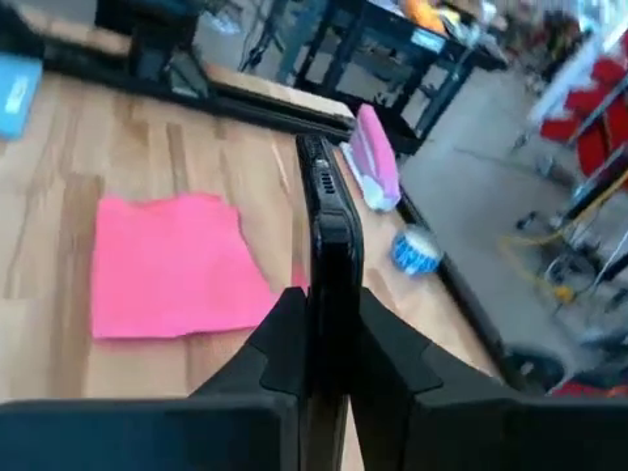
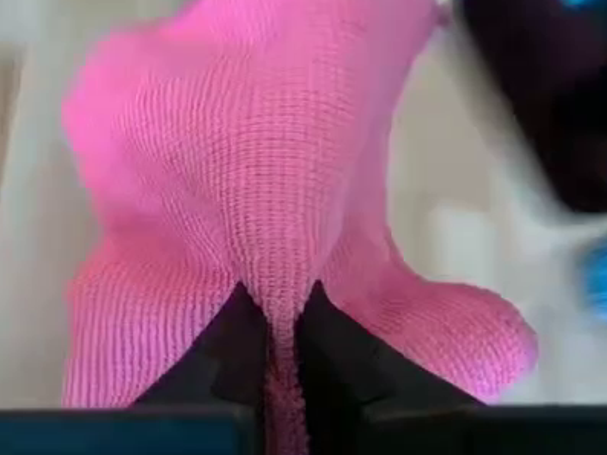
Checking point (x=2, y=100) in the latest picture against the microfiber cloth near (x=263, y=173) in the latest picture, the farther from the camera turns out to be point (x=2, y=100) in the latest picture.
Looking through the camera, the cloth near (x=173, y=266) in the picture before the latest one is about 35 centimeters away.
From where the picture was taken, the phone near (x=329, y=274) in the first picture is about 9 centimeters away.
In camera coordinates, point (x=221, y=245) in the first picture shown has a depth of 40 centimeters.
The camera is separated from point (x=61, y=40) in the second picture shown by 21 centimeters.
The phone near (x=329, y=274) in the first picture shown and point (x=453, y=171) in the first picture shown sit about 351 centimeters from each other.
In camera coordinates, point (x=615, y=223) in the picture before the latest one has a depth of 308 centimeters.
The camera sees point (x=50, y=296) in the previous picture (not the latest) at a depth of 31 centimeters.
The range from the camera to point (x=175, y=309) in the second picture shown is 10 centimeters.
